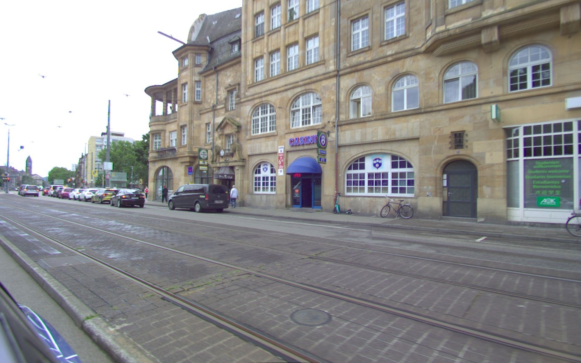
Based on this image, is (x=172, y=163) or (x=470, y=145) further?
(x=172, y=163)

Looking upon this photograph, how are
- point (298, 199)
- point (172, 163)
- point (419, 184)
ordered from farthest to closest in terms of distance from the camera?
1. point (172, 163)
2. point (298, 199)
3. point (419, 184)

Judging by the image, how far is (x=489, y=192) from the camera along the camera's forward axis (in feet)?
43.3

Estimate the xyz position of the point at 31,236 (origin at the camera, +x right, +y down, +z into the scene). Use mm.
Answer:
(-7080, 1513, 8382)

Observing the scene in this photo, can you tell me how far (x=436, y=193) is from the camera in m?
14.6

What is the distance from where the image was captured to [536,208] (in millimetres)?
12172

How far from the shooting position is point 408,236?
33.7 feet

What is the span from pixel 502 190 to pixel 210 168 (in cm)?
2549

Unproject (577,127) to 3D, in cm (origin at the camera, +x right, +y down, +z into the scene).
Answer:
(1102, -195, 1141)

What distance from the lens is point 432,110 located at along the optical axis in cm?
1482

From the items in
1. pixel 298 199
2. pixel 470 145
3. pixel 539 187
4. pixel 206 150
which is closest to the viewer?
pixel 539 187

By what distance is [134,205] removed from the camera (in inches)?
907

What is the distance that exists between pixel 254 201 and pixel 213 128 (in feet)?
27.2

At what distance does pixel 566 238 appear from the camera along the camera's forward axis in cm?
969

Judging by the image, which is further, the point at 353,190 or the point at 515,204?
the point at 353,190

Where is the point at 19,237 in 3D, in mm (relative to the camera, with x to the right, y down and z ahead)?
(-7113, 1496, 8067)

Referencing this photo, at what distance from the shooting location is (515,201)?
12840 millimetres

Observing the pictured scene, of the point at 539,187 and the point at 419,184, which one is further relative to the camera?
the point at 419,184

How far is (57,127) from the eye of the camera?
848 inches

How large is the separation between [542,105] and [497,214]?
4.60 m

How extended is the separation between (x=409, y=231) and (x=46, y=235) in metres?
12.3

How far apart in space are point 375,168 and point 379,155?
78 cm

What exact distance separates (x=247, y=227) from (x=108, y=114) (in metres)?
38.1
